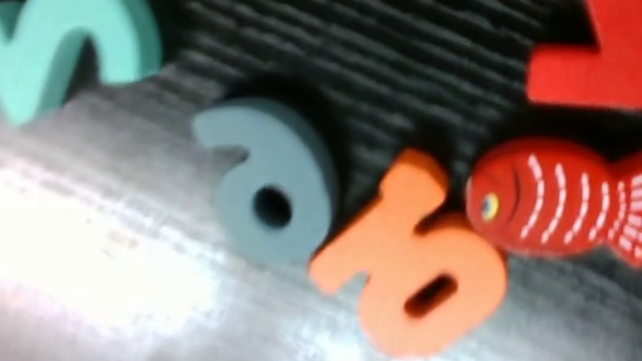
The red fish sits 15.9 centimeters from the camera.
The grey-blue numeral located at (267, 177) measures 3.0 centimeters across.
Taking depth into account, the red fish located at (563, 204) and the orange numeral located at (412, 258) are 3.6 centimeters apart.
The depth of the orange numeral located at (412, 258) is 17.3 centimeters.
